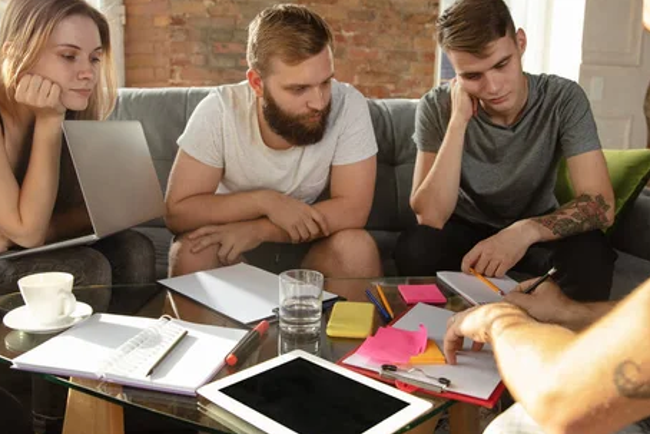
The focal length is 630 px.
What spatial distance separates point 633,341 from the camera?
568 mm

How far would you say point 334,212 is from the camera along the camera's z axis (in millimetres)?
1774

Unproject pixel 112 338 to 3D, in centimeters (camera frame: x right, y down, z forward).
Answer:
(-35, 20, 104)

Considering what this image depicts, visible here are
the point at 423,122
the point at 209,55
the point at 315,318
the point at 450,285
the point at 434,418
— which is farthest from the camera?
the point at 209,55

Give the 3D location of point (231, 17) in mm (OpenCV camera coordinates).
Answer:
(-558, -1185, 3717)

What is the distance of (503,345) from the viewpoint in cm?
75

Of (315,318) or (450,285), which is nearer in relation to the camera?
(315,318)

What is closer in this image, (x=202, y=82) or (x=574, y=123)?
(x=574, y=123)

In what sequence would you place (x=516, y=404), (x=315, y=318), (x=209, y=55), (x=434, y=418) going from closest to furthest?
(x=516, y=404) < (x=434, y=418) < (x=315, y=318) < (x=209, y=55)

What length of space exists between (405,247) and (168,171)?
0.98 meters

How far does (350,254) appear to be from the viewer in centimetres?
165

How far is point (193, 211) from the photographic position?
1.75 meters

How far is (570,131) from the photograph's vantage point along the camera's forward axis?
178cm

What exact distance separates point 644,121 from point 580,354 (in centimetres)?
383

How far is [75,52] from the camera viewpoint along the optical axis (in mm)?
1560

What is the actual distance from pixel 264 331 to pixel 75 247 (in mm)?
696

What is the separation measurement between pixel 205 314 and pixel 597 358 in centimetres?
77

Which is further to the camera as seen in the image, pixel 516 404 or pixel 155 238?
pixel 155 238

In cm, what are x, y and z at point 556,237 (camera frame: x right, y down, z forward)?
(61, 5, 166)

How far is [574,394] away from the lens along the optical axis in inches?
23.8

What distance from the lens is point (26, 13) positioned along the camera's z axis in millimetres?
1514

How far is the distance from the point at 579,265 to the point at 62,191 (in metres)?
1.38

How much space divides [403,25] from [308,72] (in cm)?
246
